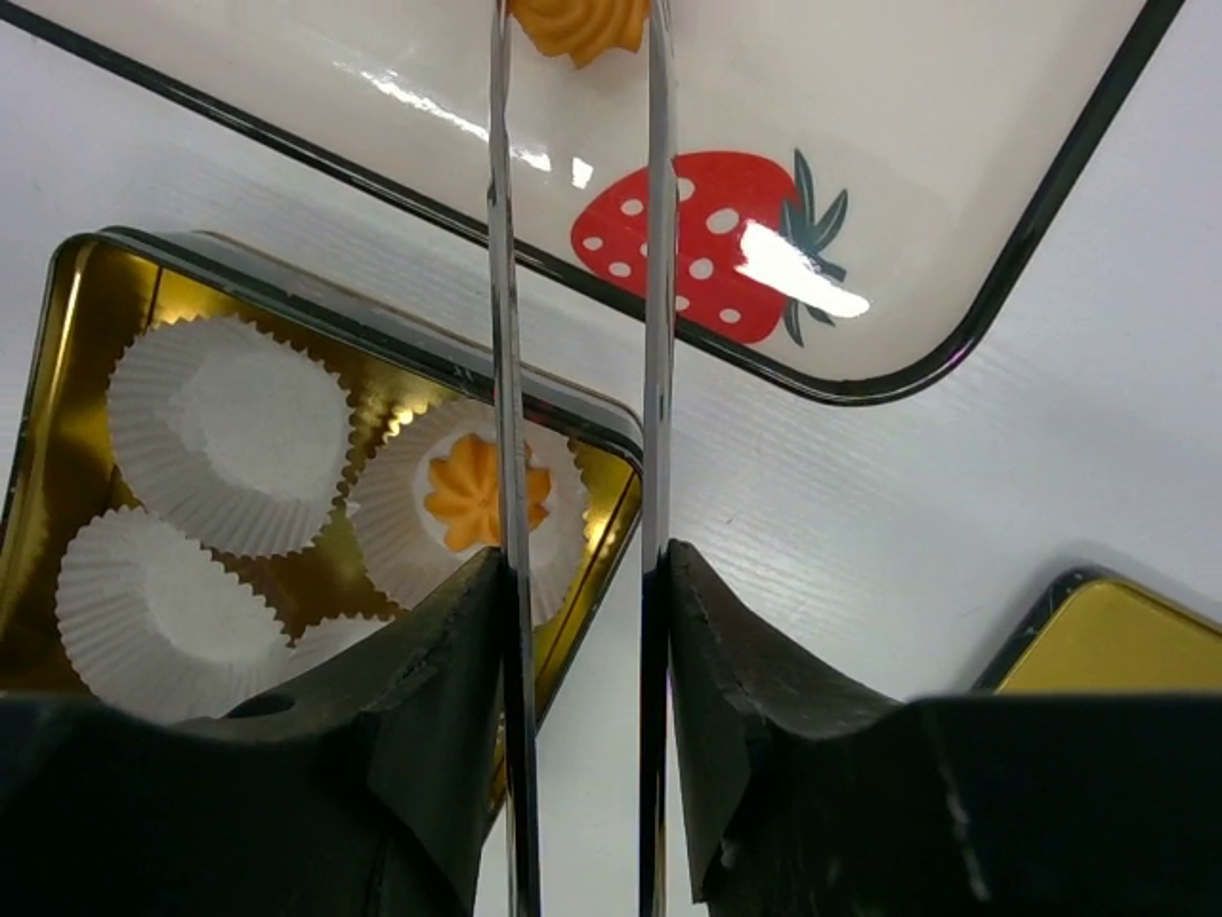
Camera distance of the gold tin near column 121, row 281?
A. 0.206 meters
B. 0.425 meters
A.
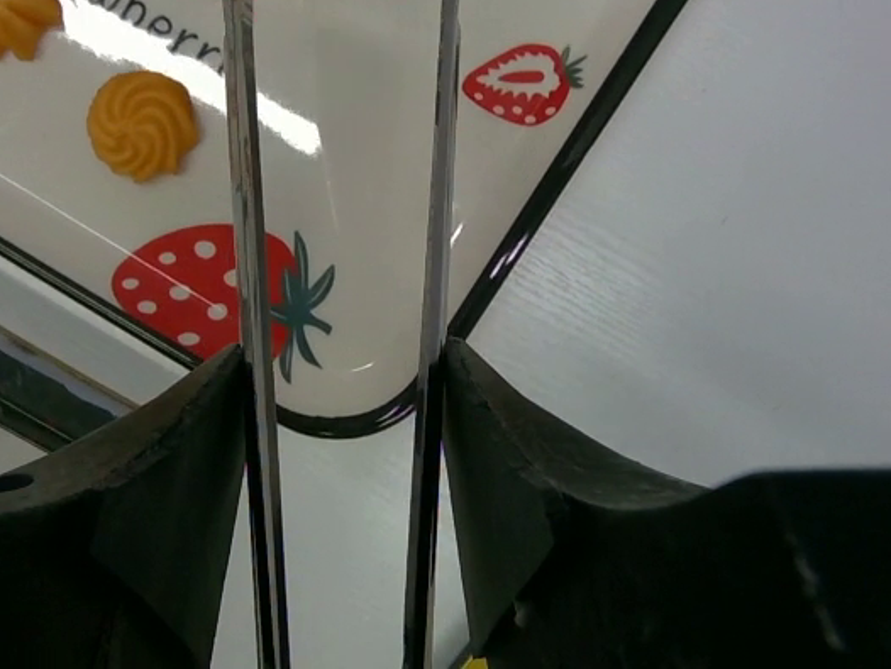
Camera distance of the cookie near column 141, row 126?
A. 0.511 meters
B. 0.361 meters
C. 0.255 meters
C.
